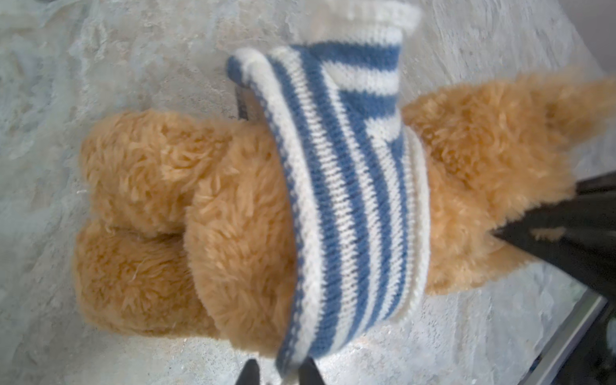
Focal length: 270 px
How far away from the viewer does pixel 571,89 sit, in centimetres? 13.6 centimetres
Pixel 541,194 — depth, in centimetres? 13.7 centimetres
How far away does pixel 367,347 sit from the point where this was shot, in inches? 8.7 inches
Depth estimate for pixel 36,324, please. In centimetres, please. 14.7 centimetres
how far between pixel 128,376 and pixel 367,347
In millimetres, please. 183 millimetres
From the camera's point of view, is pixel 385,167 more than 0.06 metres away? yep
